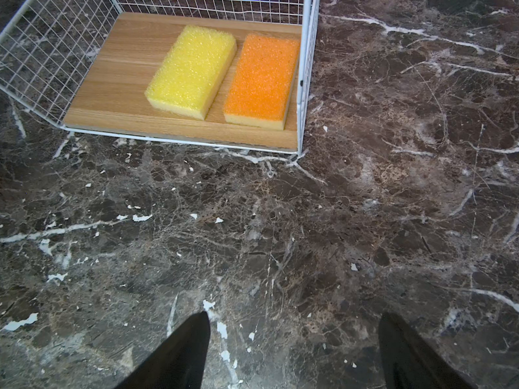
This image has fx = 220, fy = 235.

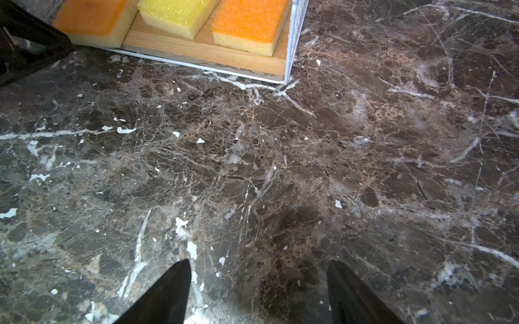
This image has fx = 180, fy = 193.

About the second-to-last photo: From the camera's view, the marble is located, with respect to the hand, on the right.
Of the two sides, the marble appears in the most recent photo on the left.
